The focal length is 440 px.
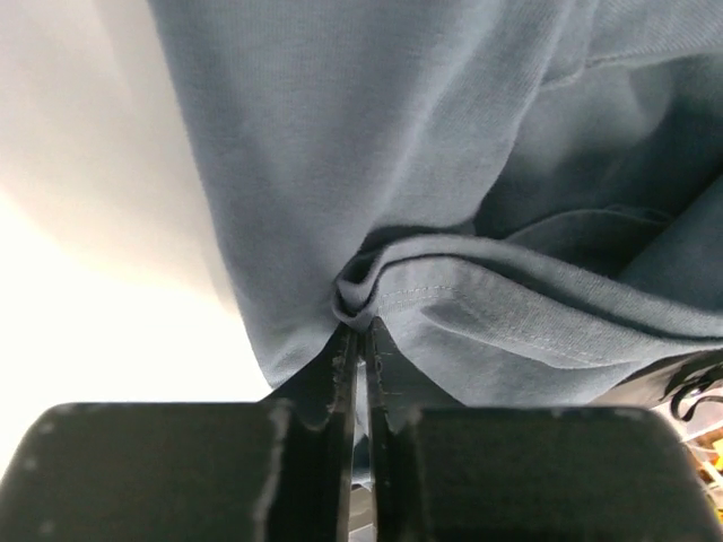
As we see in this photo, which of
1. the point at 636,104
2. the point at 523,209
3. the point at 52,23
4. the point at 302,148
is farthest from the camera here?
the point at 523,209

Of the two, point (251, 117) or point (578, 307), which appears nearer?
point (251, 117)

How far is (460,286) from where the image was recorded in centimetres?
13.2

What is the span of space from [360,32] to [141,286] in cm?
8.1

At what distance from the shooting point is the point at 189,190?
3.81 inches

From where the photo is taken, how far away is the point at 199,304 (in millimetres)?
124

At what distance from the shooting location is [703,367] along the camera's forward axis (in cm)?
37.8

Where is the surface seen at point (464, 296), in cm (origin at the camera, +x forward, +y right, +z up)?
(13.5, 3.0, -0.7)

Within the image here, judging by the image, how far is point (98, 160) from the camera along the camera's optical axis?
0.084m

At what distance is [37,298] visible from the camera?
10.3cm

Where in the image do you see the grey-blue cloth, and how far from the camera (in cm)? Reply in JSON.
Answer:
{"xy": [373, 148], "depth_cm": 9.2}

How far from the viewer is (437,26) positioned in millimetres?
74

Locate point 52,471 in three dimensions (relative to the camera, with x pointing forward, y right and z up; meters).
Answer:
(0.030, -0.022, -0.014)

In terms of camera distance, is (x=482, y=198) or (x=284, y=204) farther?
(x=482, y=198)

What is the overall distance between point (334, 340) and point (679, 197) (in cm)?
11.9

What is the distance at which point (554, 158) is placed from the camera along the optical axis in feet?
0.400

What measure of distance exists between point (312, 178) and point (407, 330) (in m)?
0.071
